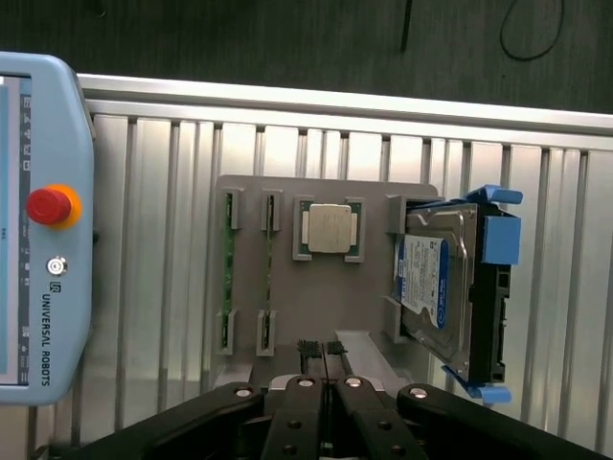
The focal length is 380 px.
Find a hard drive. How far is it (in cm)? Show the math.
Pixel: (458, 249)
Edge pixels: (444, 363), (462, 202)
Size in the image = √((462 - 444)² + (363 - 202)²) = 162 px
Actual size ≈ 10.2 cm
Depth = focal length · actual size / size in the image = 380 · 10.2 / 162 = 23.9 cm
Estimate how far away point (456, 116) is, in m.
0.364
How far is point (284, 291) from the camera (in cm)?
35.2
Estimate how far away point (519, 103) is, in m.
1.252
